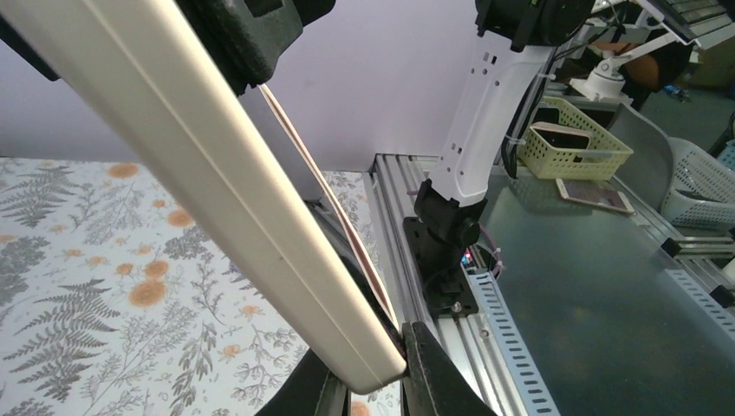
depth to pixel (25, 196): 57 centimetres
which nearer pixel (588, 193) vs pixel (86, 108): Pixel (86, 108)
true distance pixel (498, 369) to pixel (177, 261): 45 centimetres
